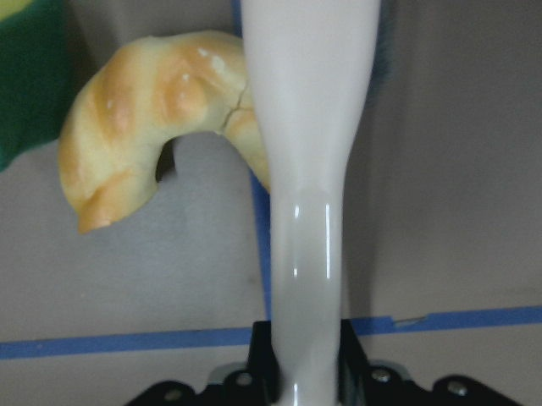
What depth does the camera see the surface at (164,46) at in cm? 13.1
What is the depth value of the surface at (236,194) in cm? 16.7
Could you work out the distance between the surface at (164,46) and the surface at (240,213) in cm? 7.2
